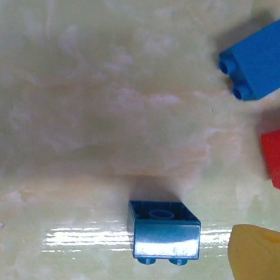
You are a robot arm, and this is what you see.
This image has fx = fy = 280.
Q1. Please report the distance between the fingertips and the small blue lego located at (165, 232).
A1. About 0.048m

